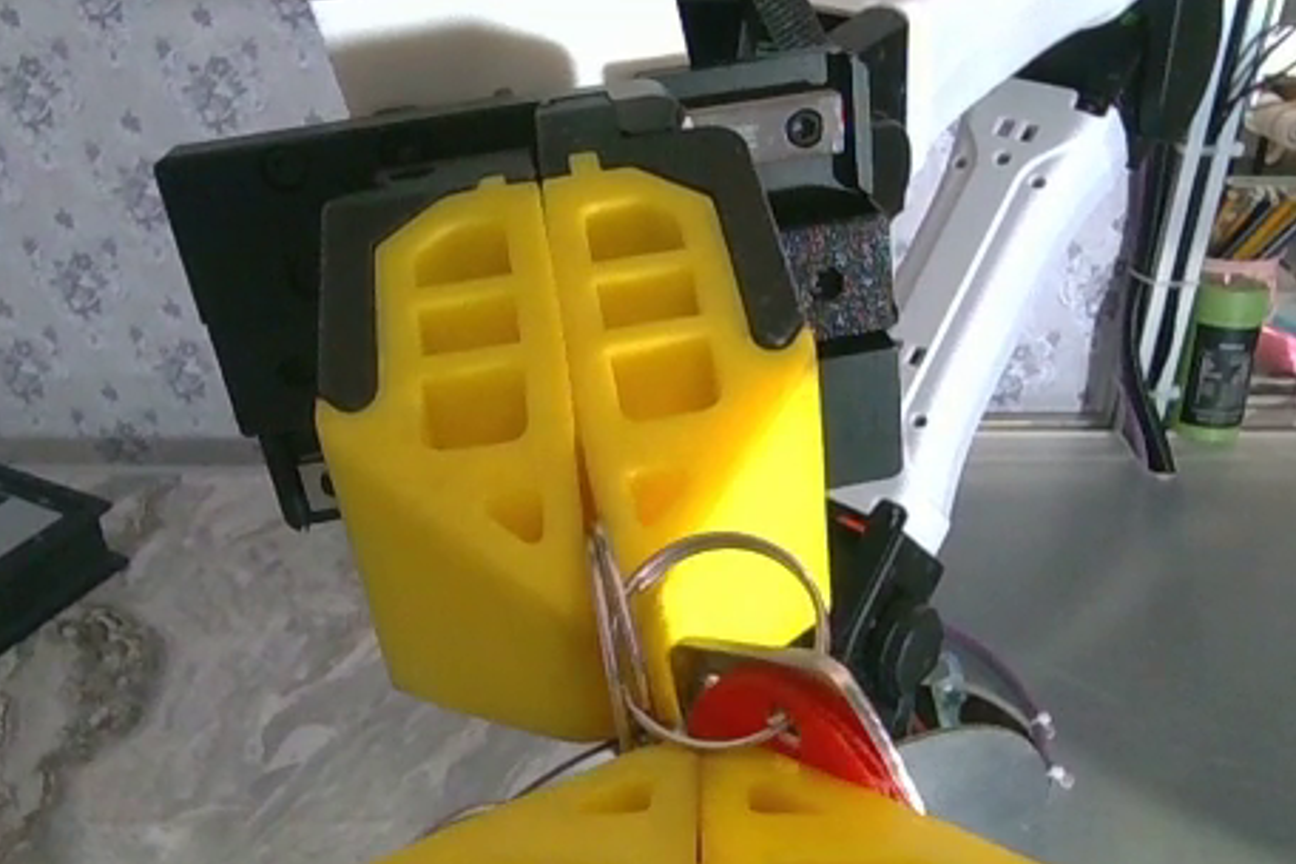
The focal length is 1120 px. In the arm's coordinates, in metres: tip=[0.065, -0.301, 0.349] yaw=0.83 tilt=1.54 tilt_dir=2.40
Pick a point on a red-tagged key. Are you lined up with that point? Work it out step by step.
Red-tagged key: pixel (771, 709)
Where the gripper would land, going straight down: below the picture
Offset right in the picture ≈ 0.006 m
Offset up in the picture ≈ -0.002 m
Picture right, in the arm's axes = (cos(yaw), sin(yaw)) = (cos(0.83), sin(0.83)) = (0.675, 0.738)
Picture up, in the arm's axes = (-sin(yaw), cos(yaw)) = (-0.738, 0.675)
Move = offset right · picture right + offset up · picture up = 0.006 · (0.675, 0.738) + (-0.002) · (-0.738, 0.675) = (0.006, 0.003) m
New position = tip + move = (0.065, -0.301) + (0.006, 0.003) = (0.071, -0.298) m
Distance to move = √(0.006² + 0.003²) = 0.007 m
Lined up (within 0.02 m)? 0.007 < 0.02, so yes
